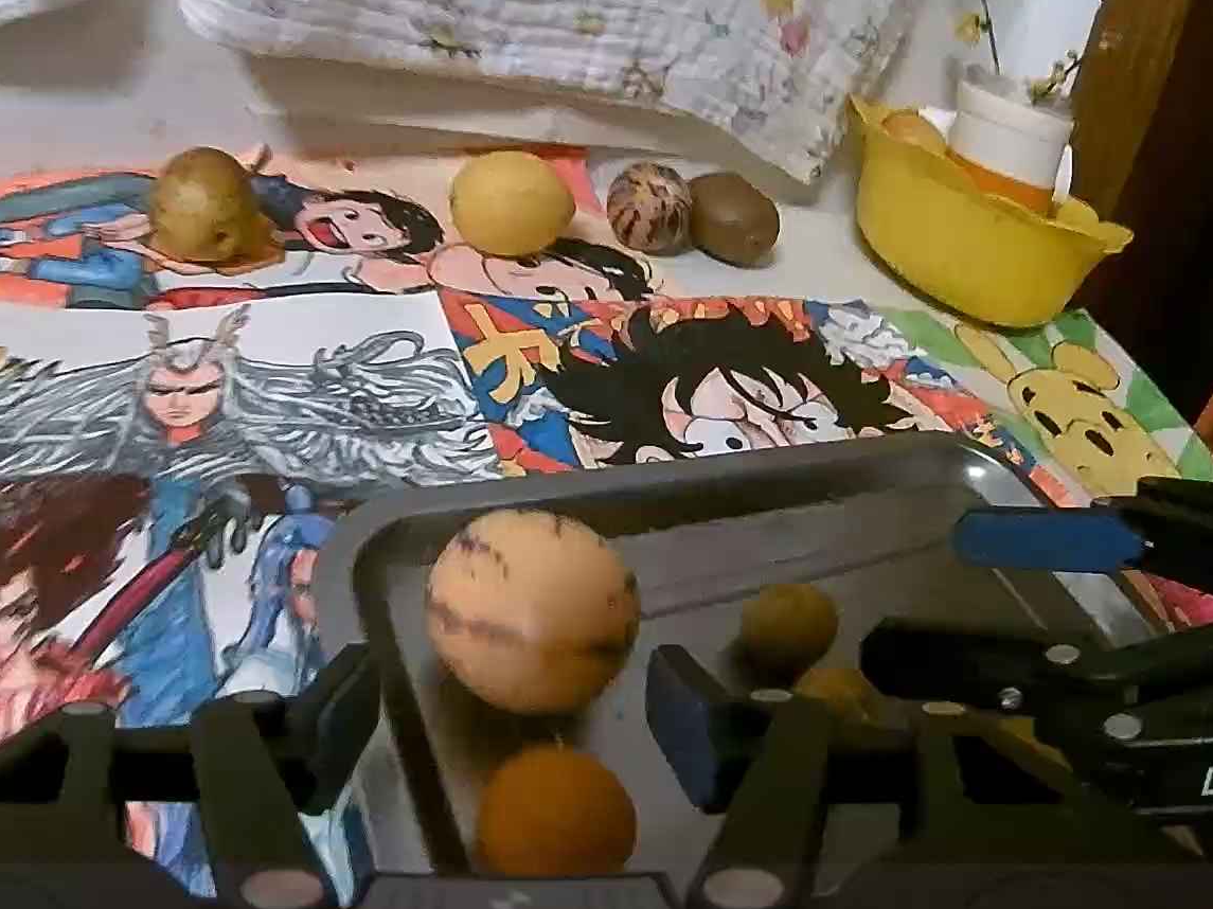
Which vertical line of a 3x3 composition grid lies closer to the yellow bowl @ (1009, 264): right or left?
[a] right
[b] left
[a]

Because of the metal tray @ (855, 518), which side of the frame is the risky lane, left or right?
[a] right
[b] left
[a]

